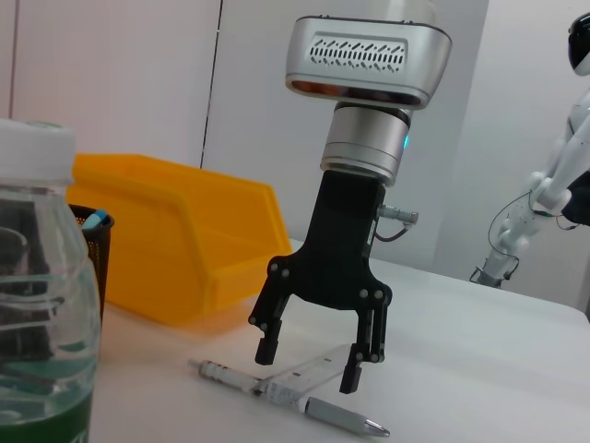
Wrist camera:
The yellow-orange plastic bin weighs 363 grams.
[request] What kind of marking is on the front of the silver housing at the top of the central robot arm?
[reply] It has rows of short, slanted dark slots.
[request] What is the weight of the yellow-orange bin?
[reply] 363 grams
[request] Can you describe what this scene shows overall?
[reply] A silver and black robot arm reaches down toward a pen and a clear, flat item on a white table. A yellow-orange plastic bin, a dark mesh holder and a clear bottle are on the left. Part of another white robot arm can be seen on the right.
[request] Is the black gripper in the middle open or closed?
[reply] The gripper is open, with its two fingers apart.
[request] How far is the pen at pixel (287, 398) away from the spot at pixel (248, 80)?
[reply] approx. 63 cm
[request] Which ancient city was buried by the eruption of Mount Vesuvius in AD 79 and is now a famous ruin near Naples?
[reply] Pompeii
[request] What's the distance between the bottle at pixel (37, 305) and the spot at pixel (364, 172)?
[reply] approx. 21 cm
